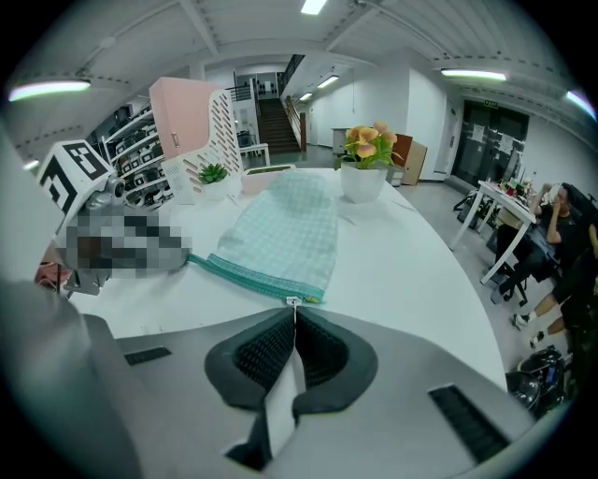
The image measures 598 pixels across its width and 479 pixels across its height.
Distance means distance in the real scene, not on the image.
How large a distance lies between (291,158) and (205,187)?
3.886 metres

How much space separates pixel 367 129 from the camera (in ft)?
0.613

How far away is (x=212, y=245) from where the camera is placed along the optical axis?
7.42 inches

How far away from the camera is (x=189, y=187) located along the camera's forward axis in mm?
290

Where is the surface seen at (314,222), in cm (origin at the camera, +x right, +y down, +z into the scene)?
(2.2, -1.8, 17.1)

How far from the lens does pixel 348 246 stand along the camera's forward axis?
0.171m

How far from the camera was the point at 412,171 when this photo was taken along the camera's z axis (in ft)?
7.341

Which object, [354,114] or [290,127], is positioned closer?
[354,114]

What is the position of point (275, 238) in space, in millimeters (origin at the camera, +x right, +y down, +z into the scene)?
(-25, 1, 160)

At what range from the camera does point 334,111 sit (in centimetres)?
322.1

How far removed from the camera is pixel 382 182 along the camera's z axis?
232mm

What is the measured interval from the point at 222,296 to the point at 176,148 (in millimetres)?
346

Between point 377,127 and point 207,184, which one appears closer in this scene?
point 377,127

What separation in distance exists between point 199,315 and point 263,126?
491.4 cm

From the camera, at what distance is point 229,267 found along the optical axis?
136mm

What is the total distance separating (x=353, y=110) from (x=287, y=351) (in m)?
4.402

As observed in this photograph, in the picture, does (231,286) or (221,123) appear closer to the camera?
(231,286)

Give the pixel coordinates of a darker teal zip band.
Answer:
(247, 271)
